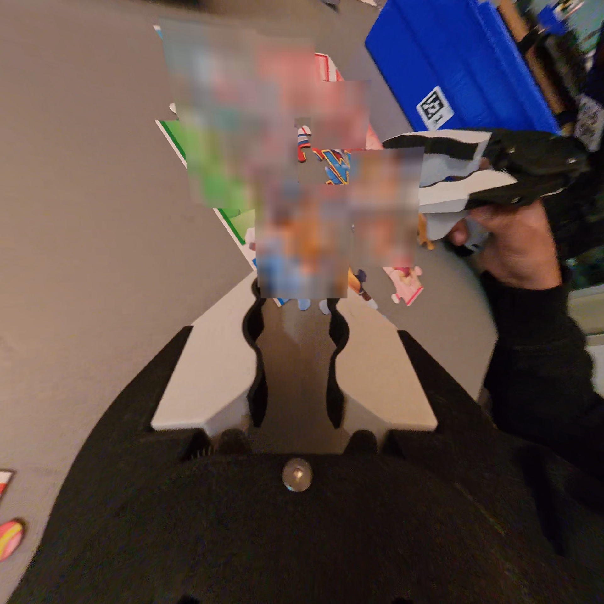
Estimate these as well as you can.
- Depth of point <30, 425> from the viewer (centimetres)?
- Approx. 8.9 centimetres.
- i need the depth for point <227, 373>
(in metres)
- Approx. 0.076 metres.
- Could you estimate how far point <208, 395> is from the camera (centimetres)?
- Approx. 7.0 centimetres.
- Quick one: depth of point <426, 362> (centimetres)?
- Approx. 8.0 centimetres.
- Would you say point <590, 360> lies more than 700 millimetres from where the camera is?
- Nope.
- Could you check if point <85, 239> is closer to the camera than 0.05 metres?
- Nope.
